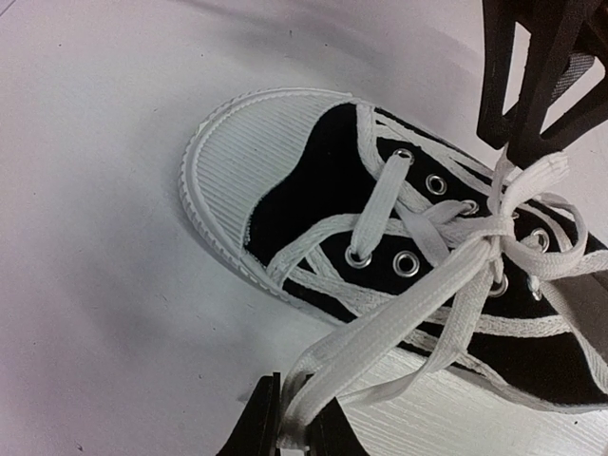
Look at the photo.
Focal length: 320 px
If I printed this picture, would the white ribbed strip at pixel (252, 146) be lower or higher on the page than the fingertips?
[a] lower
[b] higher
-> b
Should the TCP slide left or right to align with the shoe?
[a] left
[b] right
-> b
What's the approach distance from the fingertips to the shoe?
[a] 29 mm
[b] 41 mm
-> b
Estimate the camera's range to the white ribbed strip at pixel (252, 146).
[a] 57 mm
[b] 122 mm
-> b
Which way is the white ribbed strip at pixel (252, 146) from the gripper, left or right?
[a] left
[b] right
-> a
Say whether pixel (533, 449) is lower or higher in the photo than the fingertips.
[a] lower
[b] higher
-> a
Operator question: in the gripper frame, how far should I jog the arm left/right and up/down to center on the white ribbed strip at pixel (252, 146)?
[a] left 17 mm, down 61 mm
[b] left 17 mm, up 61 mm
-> b
